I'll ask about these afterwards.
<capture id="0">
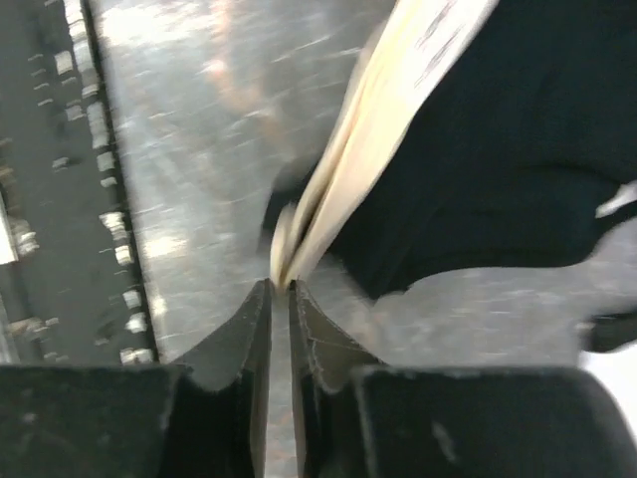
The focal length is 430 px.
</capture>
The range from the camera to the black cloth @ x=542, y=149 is 212 mm.
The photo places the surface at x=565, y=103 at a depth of 210 mm.
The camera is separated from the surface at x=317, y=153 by 195 mm.
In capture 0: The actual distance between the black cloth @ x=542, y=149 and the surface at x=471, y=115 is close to 40 mm.
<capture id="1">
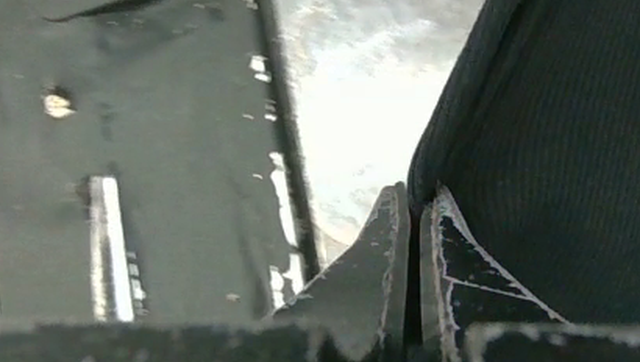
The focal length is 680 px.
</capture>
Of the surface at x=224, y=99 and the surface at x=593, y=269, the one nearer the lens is the surface at x=593, y=269.
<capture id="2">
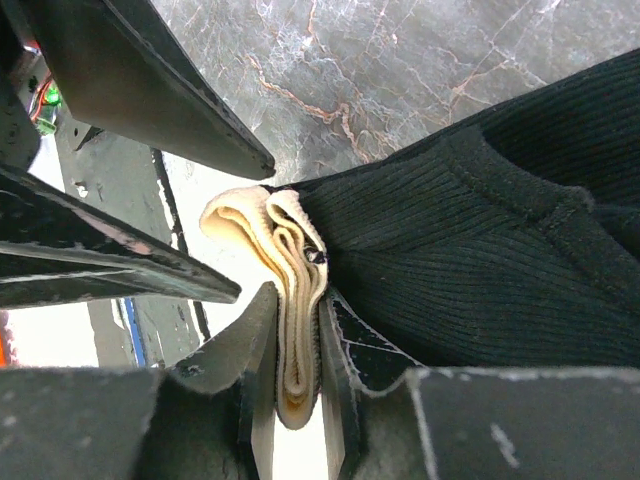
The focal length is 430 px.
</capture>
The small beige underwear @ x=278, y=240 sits 126 mm from the camera.
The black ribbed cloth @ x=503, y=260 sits 86 mm from the camera.
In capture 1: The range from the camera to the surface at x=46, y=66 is 256 mm.
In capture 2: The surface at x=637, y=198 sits 100 mm from the camera.
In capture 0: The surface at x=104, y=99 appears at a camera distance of 171 mm.
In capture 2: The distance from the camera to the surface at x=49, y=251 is 92 mm.
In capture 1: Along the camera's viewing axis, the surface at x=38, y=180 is 255 mm out.
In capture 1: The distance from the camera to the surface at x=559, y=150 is 172 mm.
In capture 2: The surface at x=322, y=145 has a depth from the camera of 161 mm.
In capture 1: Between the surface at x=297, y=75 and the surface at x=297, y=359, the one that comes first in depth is the surface at x=297, y=359.
